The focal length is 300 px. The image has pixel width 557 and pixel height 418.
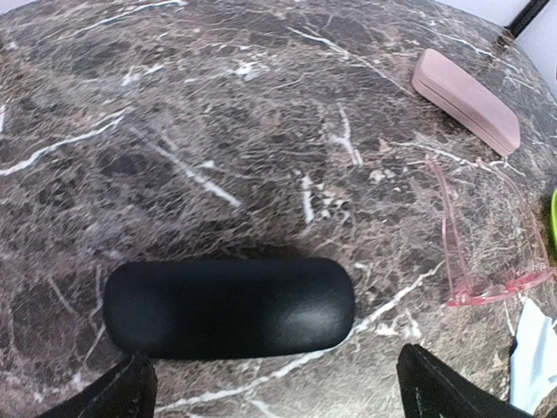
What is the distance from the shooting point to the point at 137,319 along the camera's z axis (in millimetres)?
154

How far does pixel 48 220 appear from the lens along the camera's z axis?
7.56 inches

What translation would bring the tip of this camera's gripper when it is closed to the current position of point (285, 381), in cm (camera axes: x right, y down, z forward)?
(0.7, 6.5, 9.2)

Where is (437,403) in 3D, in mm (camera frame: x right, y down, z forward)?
(49, 56, 65)

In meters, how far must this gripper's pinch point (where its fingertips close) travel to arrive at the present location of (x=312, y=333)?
0.082

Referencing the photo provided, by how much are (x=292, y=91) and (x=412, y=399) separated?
0.262 metres

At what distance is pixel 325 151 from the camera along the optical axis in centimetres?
25.2

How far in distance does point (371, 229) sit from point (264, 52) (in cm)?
20.7

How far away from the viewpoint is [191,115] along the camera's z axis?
243mm

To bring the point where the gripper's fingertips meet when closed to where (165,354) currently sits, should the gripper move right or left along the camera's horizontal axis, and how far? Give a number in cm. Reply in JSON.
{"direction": "left", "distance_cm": 6.4}

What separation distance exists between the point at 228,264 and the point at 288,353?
66 mm

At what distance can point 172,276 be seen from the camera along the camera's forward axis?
16.6 cm

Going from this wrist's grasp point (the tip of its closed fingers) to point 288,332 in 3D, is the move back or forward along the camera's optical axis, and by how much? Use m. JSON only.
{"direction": "forward", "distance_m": 0.074}

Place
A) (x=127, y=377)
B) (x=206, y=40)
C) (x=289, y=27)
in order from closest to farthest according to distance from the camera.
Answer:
1. (x=127, y=377)
2. (x=206, y=40)
3. (x=289, y=27)

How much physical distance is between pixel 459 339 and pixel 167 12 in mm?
462

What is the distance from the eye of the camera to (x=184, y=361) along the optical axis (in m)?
0.178

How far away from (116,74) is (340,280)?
274mm

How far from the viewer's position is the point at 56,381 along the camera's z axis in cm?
15.3

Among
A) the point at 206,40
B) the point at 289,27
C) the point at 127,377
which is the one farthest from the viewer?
the point at 289,27

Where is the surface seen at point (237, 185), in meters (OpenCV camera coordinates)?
(-0.026, -0.019, 0.228)

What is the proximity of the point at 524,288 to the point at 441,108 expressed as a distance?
0.757ft

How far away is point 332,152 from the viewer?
0.253 metres

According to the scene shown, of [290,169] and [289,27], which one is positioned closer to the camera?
[290,169]

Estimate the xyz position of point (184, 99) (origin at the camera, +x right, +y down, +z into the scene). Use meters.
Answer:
(-0.077, -0.099, 0.248)

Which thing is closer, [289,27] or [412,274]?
[412,274]

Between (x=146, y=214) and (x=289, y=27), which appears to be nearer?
(x=146, y=214)

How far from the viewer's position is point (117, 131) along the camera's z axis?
22.7 cm
